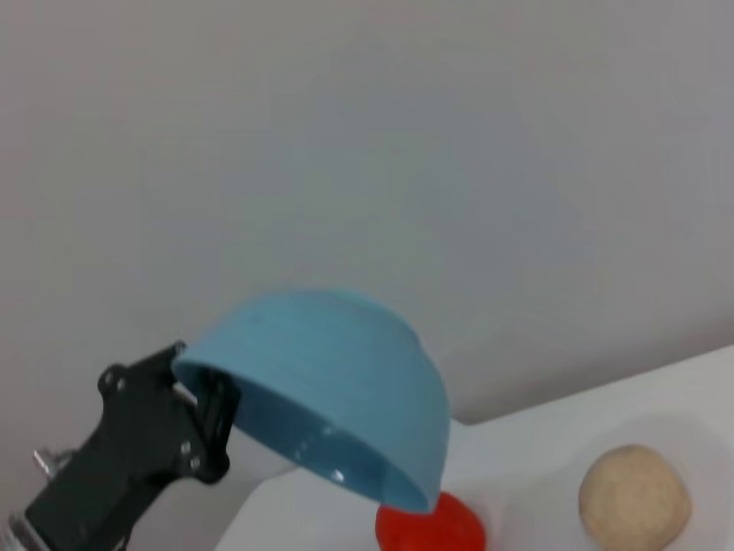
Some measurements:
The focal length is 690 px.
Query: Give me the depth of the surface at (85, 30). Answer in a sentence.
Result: Judging by eye, the surface at (85, 30) is 21.5 inches from the camera.
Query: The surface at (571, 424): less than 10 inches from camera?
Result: Nope.
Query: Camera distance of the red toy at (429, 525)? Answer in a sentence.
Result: The distance from the camera to the red toy at (429, 525) is 18.3 inches.
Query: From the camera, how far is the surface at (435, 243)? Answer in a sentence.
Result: The distance between the lens and the surface at (435, 243) is 21.4 inches.
